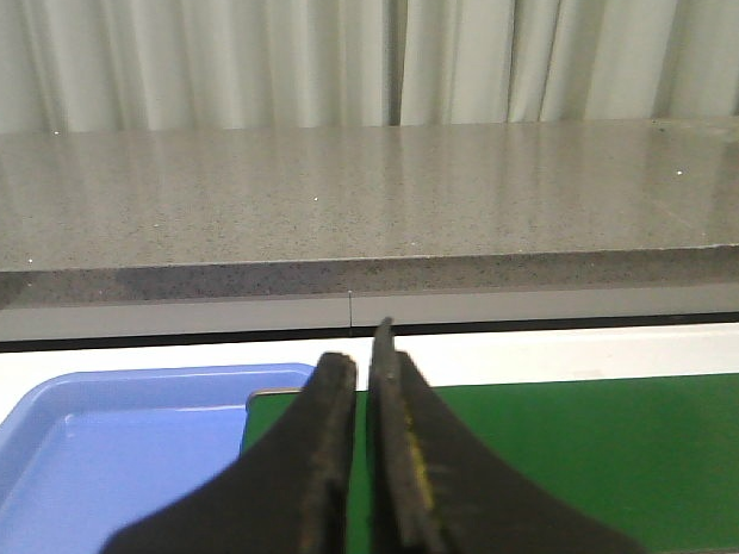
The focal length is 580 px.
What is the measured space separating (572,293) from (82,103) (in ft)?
3.178

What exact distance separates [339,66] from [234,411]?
784 mm

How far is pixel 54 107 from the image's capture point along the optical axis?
1135 millimetres

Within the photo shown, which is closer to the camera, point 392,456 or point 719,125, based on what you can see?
point 392,456

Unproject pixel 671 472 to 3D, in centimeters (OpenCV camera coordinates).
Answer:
(18.5, 11.9, 36.7)

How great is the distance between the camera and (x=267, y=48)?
109.2 centimetres

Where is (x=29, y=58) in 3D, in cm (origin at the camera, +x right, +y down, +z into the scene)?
(-64.3, -41.3, 109.5)

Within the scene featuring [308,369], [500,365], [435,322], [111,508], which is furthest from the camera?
[435,322]

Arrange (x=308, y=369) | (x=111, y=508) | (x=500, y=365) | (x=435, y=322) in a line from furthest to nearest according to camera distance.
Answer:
(x=435, y=322)
(x=500, y=365)
(x=308, y=369)
(x=111, y=508)

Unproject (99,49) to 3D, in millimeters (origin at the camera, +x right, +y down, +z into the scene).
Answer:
(-504, -425, 1081)

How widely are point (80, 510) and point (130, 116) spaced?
0.891 meters

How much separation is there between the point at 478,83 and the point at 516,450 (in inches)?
34.53

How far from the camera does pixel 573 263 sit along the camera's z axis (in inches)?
23.88

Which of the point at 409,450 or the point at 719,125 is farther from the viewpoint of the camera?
the point at 719,125

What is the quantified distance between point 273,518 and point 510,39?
3.771 feet

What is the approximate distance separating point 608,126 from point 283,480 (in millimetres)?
1177

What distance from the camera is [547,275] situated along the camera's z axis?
61.3 cm

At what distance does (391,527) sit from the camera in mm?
79

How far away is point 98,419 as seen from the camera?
0.526 meters

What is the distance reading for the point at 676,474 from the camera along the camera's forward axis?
365 millimetres

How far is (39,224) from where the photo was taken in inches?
27.84

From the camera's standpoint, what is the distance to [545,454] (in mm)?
384

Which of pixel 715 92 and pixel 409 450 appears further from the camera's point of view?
pixel 715 92
